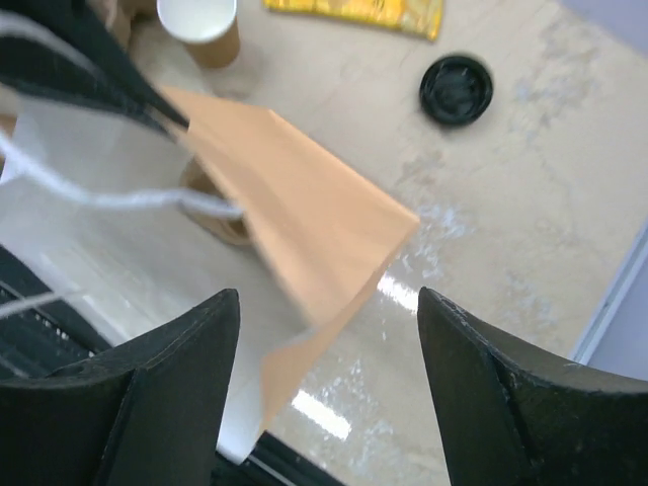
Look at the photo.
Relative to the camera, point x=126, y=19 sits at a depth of 476 mm.
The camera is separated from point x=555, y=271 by 513 mm.
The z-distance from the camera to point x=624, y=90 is 545 mm.
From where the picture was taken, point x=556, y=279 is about 512 mm away.
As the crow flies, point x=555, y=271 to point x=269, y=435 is 415 mm.
